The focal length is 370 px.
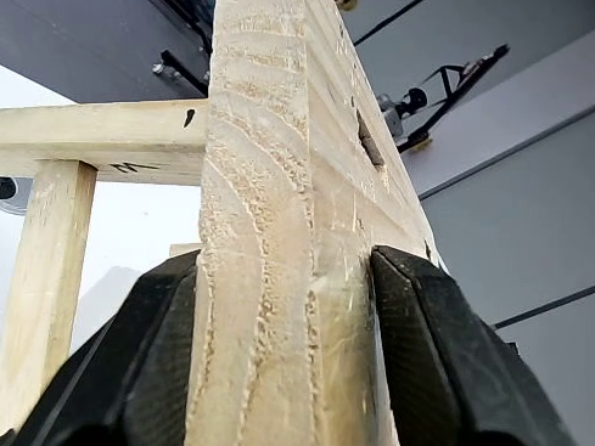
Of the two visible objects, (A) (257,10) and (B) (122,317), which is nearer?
(B) (122,317)

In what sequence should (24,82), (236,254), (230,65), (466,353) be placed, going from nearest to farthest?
1. (466,353)
2. (236,254)
3. (230,65)
4. (24,82)

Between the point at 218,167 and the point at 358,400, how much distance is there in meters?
0.061

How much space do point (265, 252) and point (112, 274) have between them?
318mm

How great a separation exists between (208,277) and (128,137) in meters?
0.080

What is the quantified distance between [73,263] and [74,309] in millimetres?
18

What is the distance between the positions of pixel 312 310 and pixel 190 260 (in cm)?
3.1

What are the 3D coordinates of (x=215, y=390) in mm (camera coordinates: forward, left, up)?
(69, 15, -31)

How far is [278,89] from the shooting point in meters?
0.096

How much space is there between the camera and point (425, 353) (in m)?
0.060

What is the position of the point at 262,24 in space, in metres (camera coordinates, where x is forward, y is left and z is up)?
(0.108, 0.010, 0.057)

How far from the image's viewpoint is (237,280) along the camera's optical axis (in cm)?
7.6

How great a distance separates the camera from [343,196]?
9.6cm

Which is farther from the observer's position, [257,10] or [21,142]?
[21,142]

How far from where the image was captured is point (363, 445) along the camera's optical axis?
0.236 ft

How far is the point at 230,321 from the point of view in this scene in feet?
0.239

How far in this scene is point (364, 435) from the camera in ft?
0.240

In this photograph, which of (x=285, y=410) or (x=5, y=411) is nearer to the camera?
(x=285, y=410)

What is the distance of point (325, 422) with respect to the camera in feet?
0.208

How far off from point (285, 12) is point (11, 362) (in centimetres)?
15.6

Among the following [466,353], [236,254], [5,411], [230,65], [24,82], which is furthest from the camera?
[24,82]

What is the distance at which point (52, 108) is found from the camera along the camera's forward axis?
0.145 meters

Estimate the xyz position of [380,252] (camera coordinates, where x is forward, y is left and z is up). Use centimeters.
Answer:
(9.4, -2.1, -0.8)
